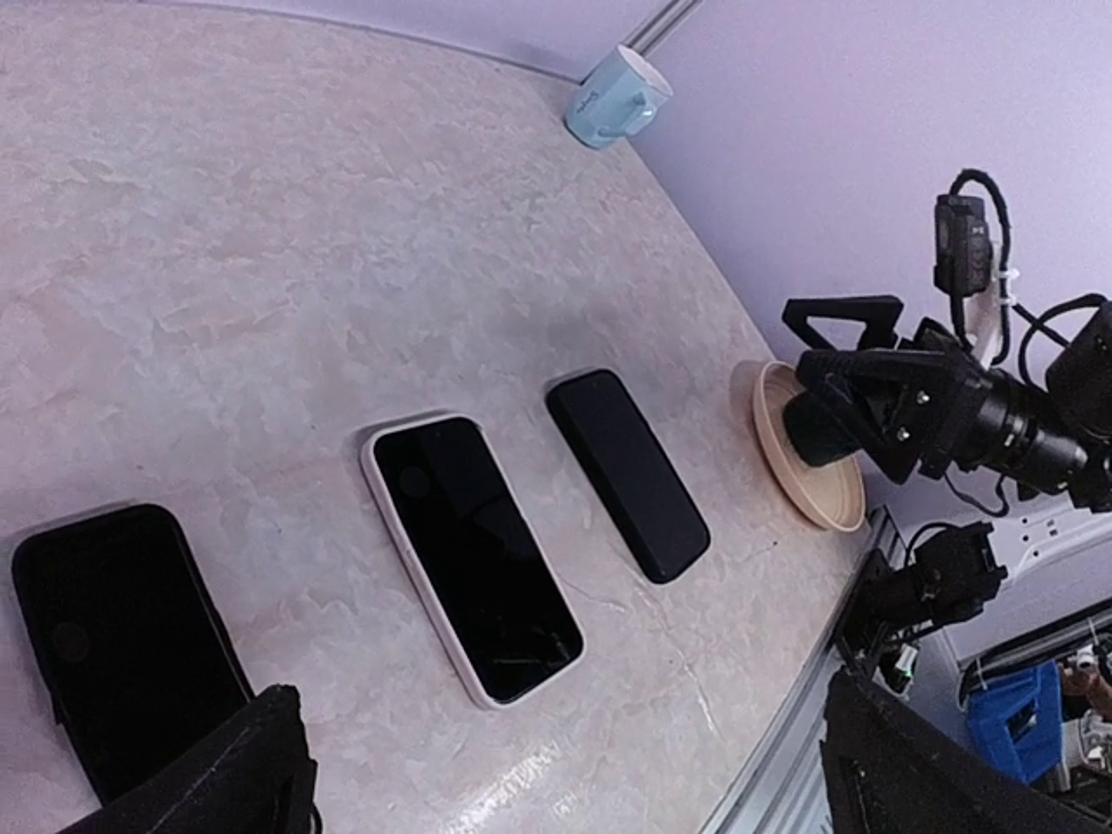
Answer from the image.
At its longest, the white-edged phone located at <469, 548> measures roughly 15.0 cm.
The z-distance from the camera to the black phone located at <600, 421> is 42.0 cm.
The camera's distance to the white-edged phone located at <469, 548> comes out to 29.9 cm.
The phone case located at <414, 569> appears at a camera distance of 27.8 cm.
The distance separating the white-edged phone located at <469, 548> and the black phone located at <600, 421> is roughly 15.4 cm.
